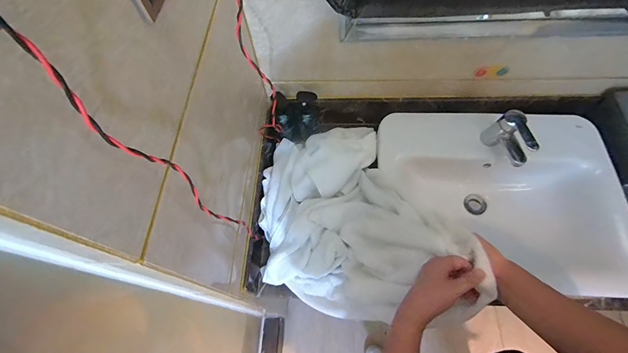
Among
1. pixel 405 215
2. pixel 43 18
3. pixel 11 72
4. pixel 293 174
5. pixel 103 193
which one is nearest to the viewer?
pixel 11 72

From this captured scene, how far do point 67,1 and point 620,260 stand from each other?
100.4cm

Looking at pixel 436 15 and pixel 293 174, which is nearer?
pixel 436 15

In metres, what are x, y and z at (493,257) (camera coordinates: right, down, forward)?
(0.286, 0.129, 0.493)

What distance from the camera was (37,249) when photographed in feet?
0.90

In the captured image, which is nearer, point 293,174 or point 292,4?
point 292,4

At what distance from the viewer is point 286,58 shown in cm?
76.9

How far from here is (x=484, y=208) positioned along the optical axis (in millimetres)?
836

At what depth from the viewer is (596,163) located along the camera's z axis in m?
0.75

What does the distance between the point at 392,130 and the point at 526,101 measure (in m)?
0.37

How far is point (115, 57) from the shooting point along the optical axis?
0.934 ft

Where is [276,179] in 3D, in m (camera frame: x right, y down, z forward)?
(-0.094, 0.006, 0.767)

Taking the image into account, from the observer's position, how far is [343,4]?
590mm

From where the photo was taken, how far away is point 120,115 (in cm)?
28.5

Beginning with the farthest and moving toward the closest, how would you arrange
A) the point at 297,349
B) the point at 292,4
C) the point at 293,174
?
the point at 297,349 > the point at 293,174 > the point at 292,4

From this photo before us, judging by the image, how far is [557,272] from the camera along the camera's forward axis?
2.428ft

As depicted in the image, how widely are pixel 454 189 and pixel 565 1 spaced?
45.8cm

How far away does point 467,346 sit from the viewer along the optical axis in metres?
1.26

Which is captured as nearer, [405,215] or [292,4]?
[405,215]

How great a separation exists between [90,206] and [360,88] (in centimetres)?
71.9

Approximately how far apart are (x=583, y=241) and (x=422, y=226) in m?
0.47

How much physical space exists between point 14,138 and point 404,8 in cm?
63.7

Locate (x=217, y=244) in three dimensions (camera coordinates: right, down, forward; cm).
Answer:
(-21.0, 14.8, 67.7)
